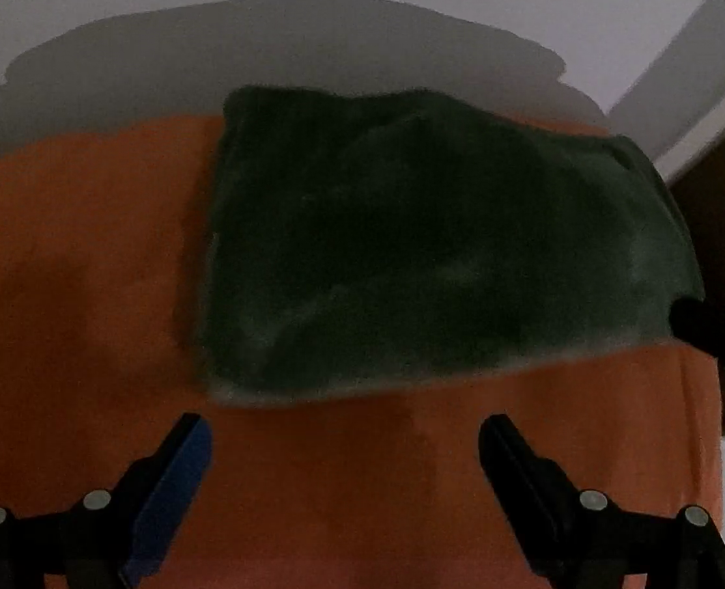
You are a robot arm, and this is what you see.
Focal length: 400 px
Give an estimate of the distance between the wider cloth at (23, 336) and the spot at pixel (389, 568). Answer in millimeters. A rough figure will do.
366 millimeters
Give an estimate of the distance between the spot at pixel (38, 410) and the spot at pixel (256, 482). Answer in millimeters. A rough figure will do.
198 millimeters
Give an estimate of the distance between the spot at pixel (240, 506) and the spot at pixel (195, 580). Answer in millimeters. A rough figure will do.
76 millimeters
